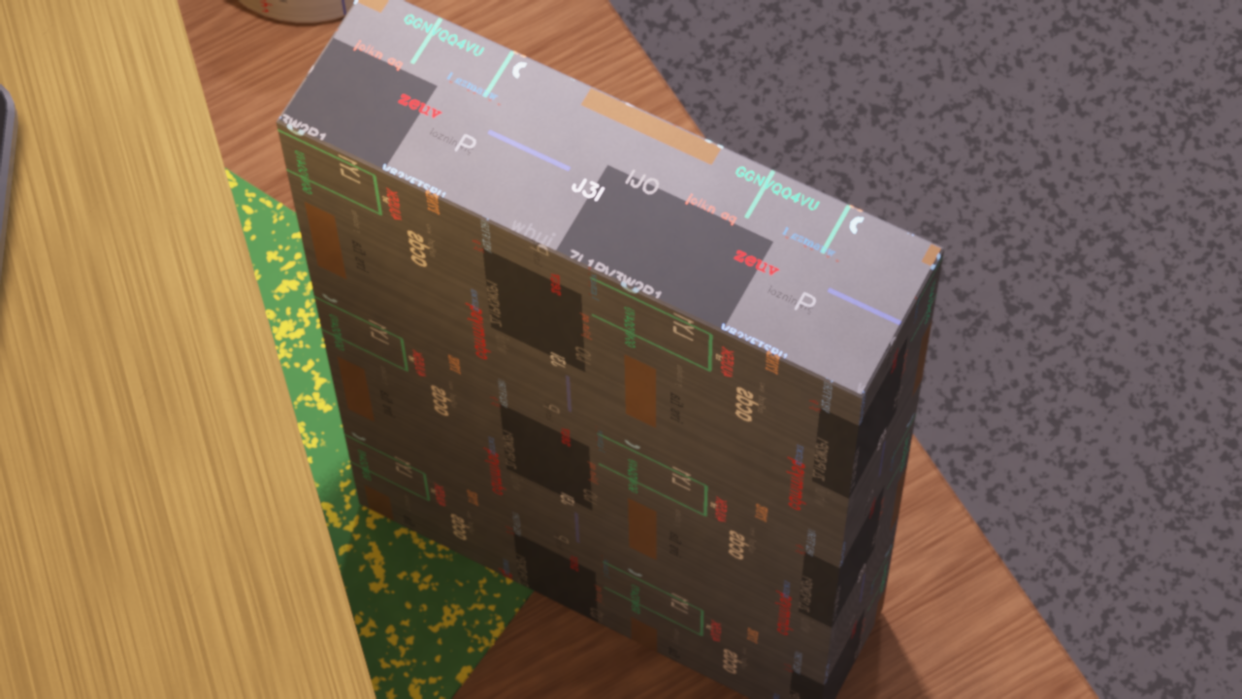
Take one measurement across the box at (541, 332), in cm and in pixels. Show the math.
Actual size: about 22.4 cm
Edges: (298, 221), (901, 498)
Size in the image = sqrt((901 - 298)^2 + (498 - 221)^2) = 664 px
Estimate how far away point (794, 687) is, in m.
1.16
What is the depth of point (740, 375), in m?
0.95
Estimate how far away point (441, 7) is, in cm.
132.0
